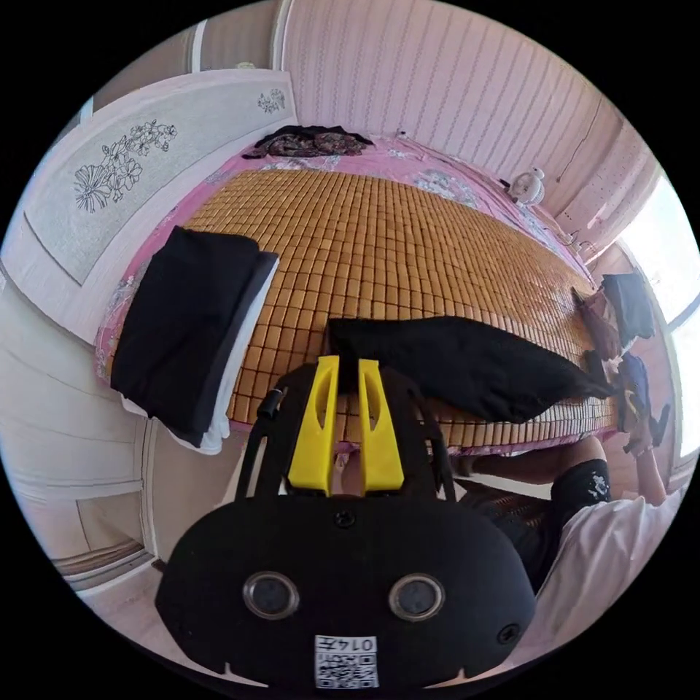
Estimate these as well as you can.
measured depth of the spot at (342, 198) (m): 0.533
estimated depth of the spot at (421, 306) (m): 0.411
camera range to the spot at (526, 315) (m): 0.478
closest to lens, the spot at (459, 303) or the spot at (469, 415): spot at (469, 415)
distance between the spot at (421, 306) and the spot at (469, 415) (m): 0.239
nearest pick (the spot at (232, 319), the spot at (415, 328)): spot at (232, 319)
